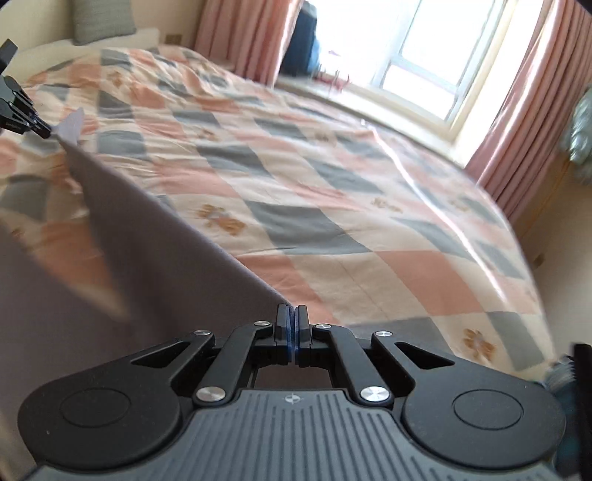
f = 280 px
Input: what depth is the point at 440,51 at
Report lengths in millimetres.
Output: 1753mm
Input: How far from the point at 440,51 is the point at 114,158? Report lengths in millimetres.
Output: 2671mm
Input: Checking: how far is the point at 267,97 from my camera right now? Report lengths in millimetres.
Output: 936mm
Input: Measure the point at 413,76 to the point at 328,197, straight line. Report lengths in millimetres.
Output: 2354mm
